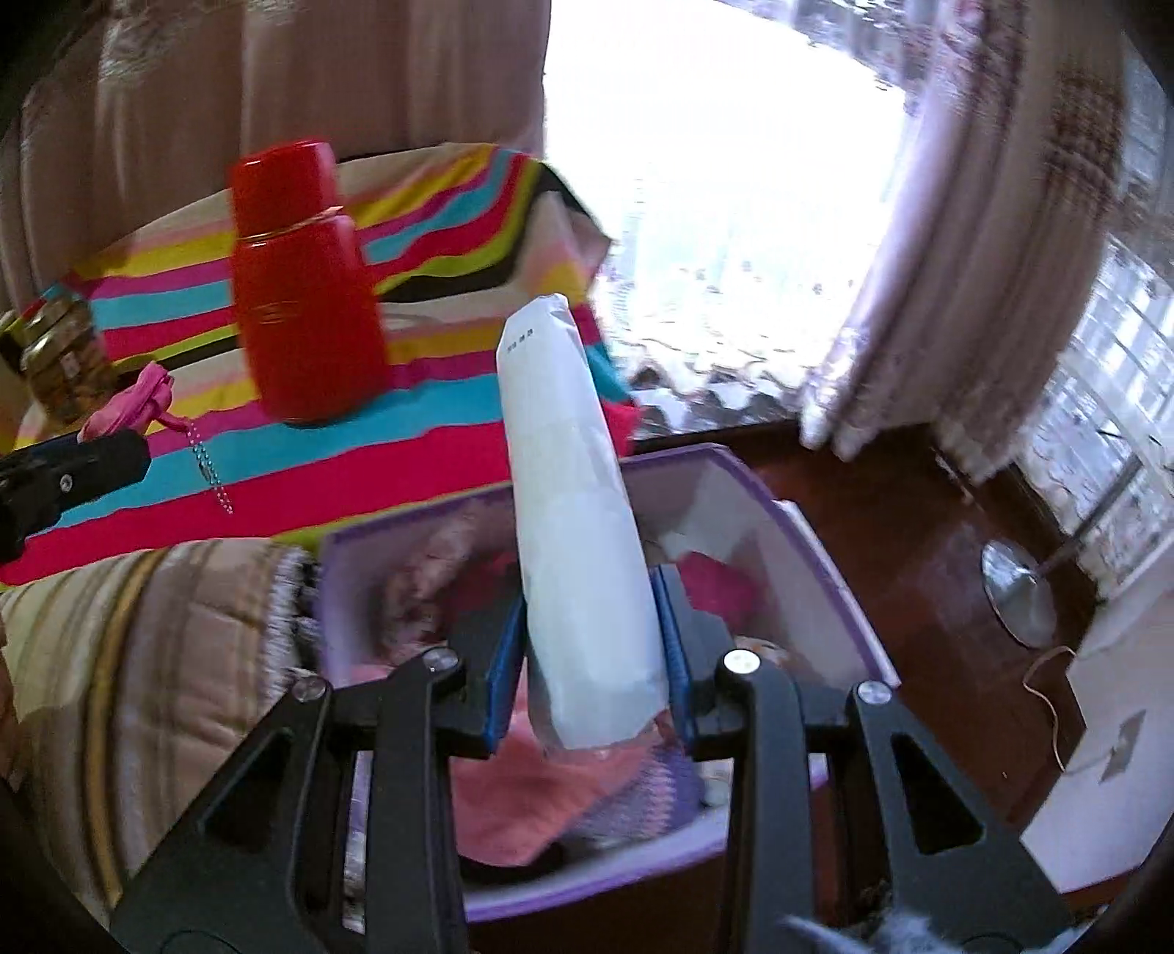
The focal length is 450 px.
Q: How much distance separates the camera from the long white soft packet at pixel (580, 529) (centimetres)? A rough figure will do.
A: The depth is 11 cm.
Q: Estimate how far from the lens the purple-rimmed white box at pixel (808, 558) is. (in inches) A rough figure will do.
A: Roughly 12 in from the viewpoint.
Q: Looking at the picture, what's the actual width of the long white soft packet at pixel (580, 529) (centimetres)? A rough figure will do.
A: About 3 cm across.
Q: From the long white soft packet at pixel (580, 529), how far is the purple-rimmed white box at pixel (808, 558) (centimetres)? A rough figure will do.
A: approx 25 cm
